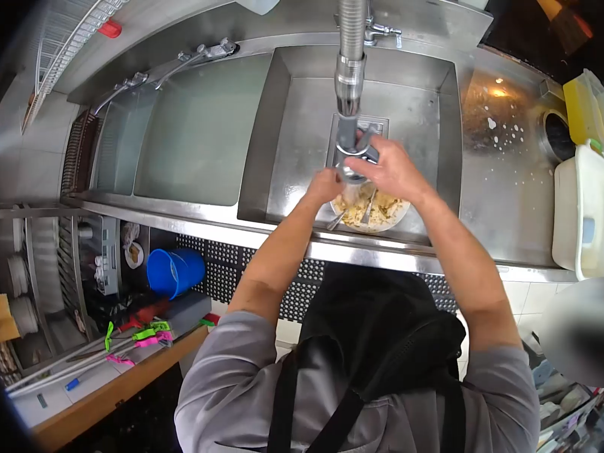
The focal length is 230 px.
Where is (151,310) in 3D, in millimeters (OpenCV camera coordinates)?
(-956, 516, 1160)

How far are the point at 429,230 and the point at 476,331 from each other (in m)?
0.175

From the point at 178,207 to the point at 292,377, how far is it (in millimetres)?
603

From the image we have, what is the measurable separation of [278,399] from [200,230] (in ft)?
1.588

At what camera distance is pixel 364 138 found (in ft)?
1.010

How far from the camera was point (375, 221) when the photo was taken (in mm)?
687

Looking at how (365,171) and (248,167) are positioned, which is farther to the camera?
(248,167)

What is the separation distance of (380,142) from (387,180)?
0.060m

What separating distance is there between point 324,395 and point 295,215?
0.331 metres

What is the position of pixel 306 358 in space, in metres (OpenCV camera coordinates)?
(0.002, 0.153, 0.238)

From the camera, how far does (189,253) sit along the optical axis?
157.6cm

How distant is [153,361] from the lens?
98.7 cm

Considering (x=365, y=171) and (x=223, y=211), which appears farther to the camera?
(x=223, y=211)

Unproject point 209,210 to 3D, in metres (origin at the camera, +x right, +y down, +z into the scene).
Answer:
(-0.257, -0.045, 0.609)

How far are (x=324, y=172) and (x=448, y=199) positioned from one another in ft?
1.195

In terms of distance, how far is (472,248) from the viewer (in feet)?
0.873

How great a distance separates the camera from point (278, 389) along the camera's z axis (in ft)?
0.639

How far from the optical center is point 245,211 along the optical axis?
64.6cm

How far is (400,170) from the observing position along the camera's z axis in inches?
12.08

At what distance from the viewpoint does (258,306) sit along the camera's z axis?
326 millimetres
